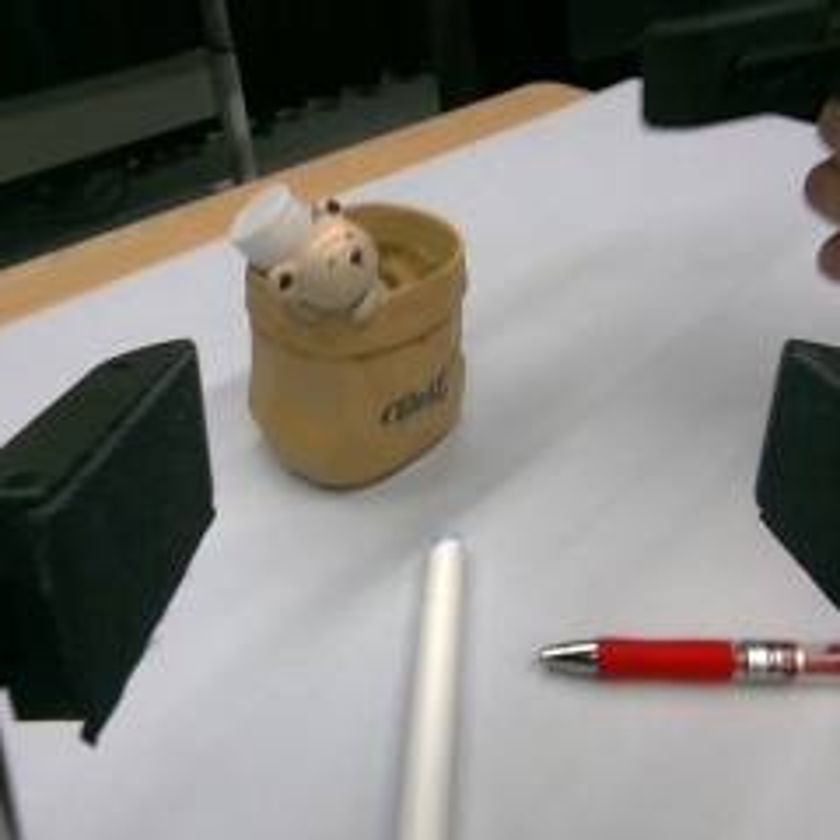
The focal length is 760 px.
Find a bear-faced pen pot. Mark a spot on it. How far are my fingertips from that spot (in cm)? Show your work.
Where the fingertips would meet: at (500, 434), depth ≈ 11.2 cm
Bear-faced pen pot: at (355, 376), depth ≈ 25.3 cm
Ahead = object depth - fingertip depth = 25.3 - 11.2 = 14.1 cm
Right of the fingertips ≈ -3.6 cm
Down from the fingertips ≈ -1.7 cm
Distance = √(ahead² + right² + down²) = √(14.1² + (-3.6)² + (-1.7)²) = 14.7 cm
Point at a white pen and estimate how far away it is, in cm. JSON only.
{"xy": [435, 673], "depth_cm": 22.2}
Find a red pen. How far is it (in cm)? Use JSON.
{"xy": [705, 659], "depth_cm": 21.8}
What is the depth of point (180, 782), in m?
0.204
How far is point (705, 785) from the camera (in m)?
0.199
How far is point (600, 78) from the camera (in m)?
1.346
